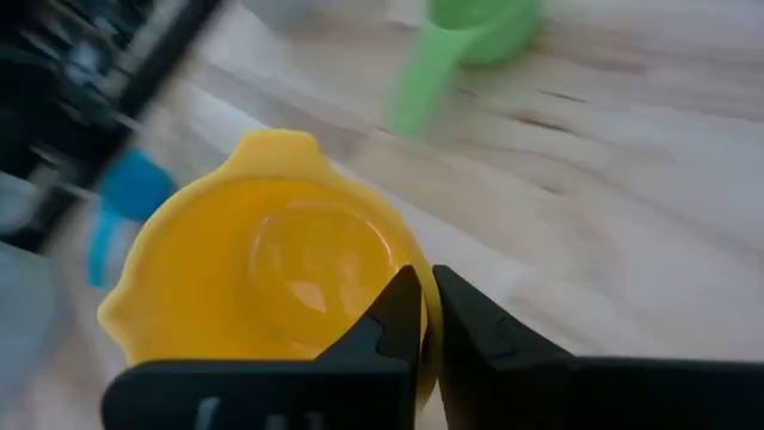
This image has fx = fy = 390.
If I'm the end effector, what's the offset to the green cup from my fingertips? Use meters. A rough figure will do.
0.04 m right, then 0.08 m up, then 0.15 m forward
